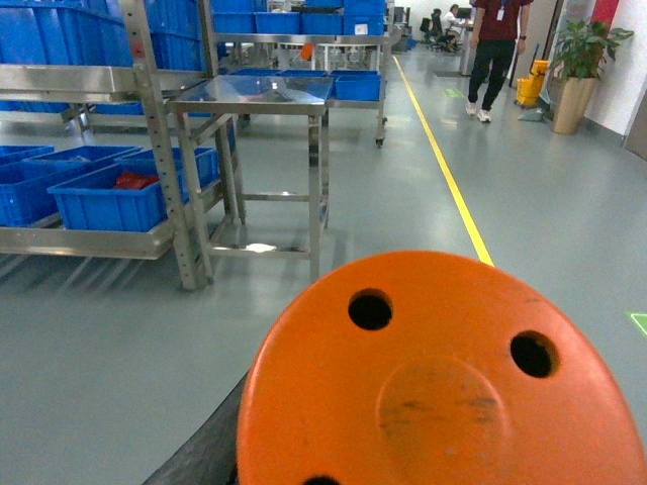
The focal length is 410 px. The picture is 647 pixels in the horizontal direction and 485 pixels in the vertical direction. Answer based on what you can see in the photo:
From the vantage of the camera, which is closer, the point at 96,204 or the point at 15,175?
the point at 96,204

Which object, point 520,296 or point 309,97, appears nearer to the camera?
point 520,296

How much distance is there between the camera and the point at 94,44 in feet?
3.951

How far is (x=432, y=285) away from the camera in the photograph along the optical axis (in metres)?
0.085

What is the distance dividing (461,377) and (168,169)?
4.999ft

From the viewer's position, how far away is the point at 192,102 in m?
1.374

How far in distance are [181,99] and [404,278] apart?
1528 millimetres

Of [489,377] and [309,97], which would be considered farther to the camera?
[309,97]

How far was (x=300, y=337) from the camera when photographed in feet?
0.258

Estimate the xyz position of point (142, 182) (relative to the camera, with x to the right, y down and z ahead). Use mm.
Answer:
(-814, -302, 1743)

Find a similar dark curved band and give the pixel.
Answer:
(204,451)

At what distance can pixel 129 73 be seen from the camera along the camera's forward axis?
1.240m

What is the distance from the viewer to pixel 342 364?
7.6cm

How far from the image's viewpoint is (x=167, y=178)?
1456 mm

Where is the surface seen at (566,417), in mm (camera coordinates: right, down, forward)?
(40, 28, 68)

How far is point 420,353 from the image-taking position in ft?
0.252

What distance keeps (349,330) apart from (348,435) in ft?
0.064
